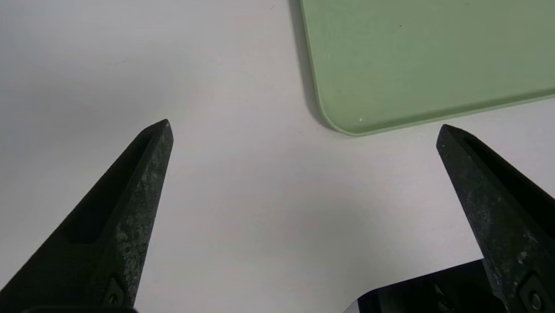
The z-distance from the camera to the surface at x=476, y=67 is 32.2 cm.
Relative to the camera, the surface at x=213, y=216 sits at a depth of 29.6 cm.
The surface at x=441, y=12 has a depth from the camera of 31.2 cm.
From the lens, the surface at x=18, y=202 is about 27.0 cm away.
